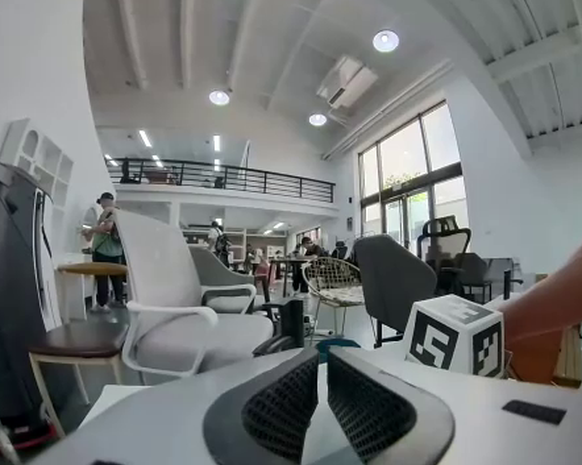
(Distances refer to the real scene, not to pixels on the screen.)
line length the spot at pixel column 412, row 212 to the spot at pixel column 171, row 189: 18.3 feet.
d(the spot at pixel column 366, row 246, the spot at pixel column 476, row 294): 8.7 feet.
the spot at pixel column 337, row 204 depth: 19.6 feet.
direct distance the spot at pixel column 337, row 204–the spot at pixel column 167, row 119: 17.0 feet.
range to the spot at pixel column 412, row 212: 13.2 feet.
deeper of the spot at pixel column 167, row 119 and the spot at pixel column 476, row 294: The spot at pixel column 167, row 119.
depth of the spot at pixel column 441, row 113: 10.1 feet.
the spot at pixel column 171, row 189 distance to camera: 14.5 feet.
